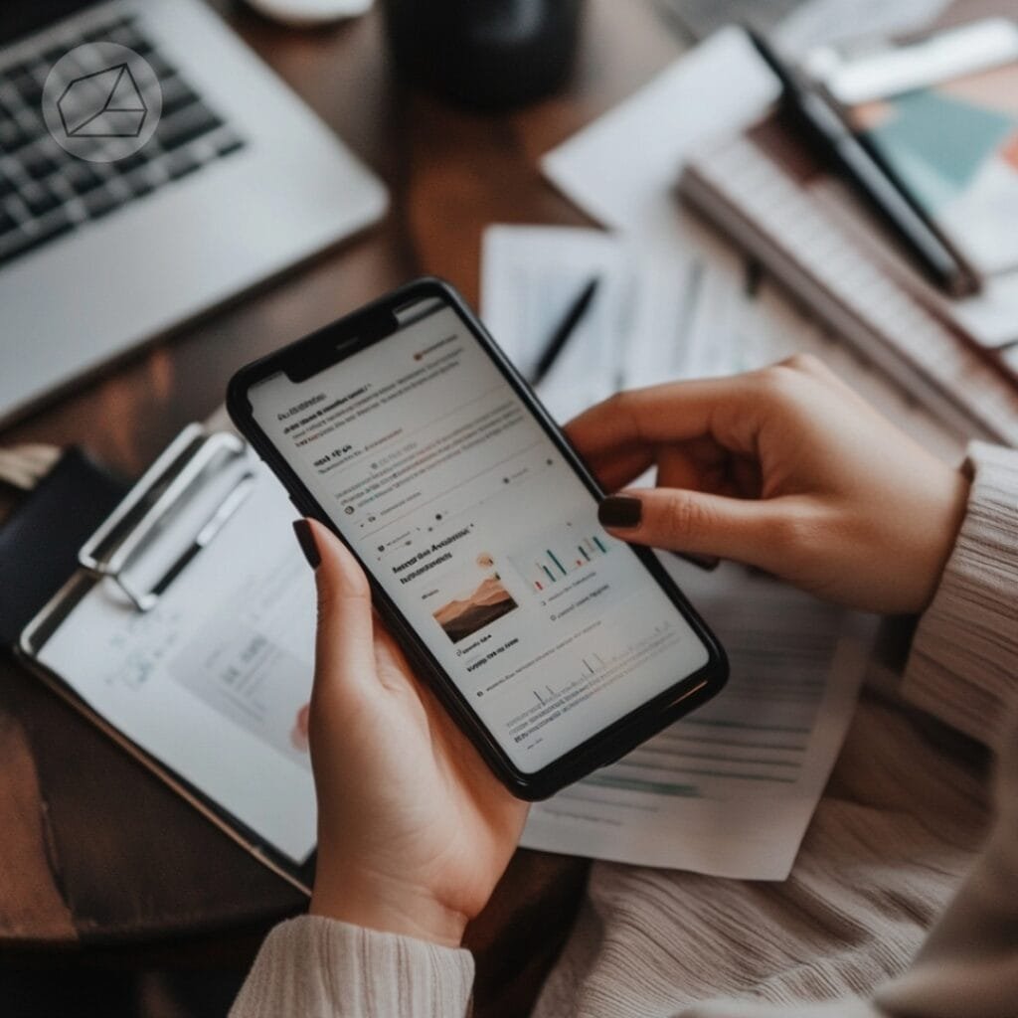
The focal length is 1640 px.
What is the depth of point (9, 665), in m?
0.58
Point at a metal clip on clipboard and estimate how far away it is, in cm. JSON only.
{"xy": [172, 512], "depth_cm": 59.8}
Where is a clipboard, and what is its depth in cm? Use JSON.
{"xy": [196, 644], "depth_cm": 58.2}
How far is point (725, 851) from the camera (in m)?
0.56
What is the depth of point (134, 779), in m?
0.57
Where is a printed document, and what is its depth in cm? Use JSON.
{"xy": [727, 745], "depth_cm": 58.3}
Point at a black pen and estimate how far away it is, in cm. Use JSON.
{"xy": [872, 178], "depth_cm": 67.0}
